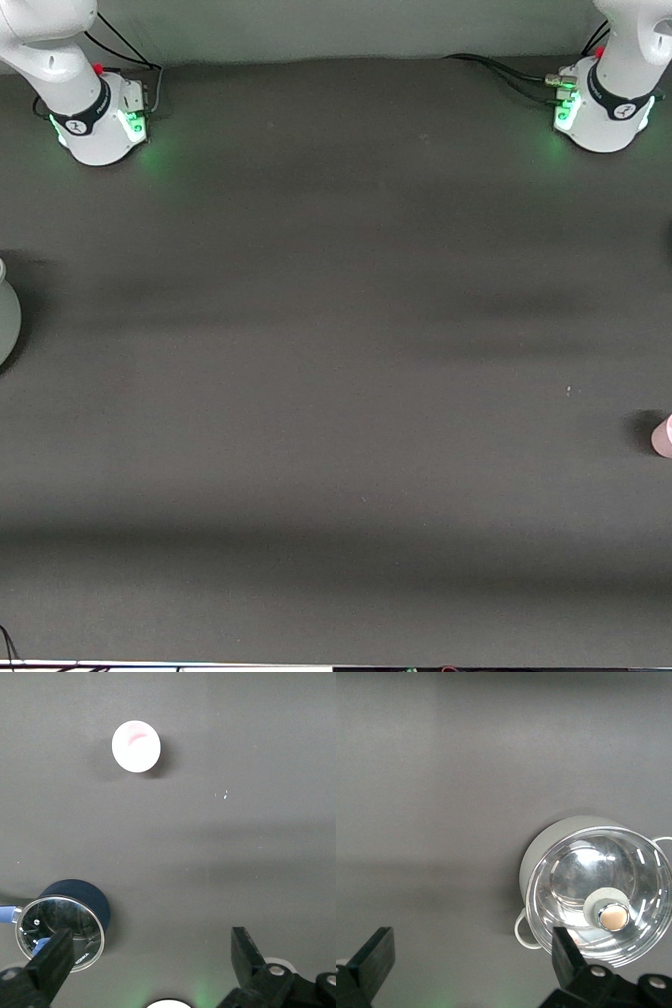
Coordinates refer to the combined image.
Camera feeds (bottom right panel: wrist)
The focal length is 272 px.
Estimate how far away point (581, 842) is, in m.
0.498
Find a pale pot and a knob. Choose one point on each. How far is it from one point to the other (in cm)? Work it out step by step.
Pale pot: pixel (561, 836), depth ≈ 43.8 cm
Knob: pixel (609, 914), depth ≈ 38.0 cm
Difference in the image plane ≈ 12.4 cm
Depth difference = 43.8 − 38.0 = 5.8 cm
Straight-line distance = √(difference in the image plane² + depth difference²) = √(12.4² + 5.8²) = 13.7 cm
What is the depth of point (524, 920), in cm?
56.6
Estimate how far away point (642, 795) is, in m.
0.528
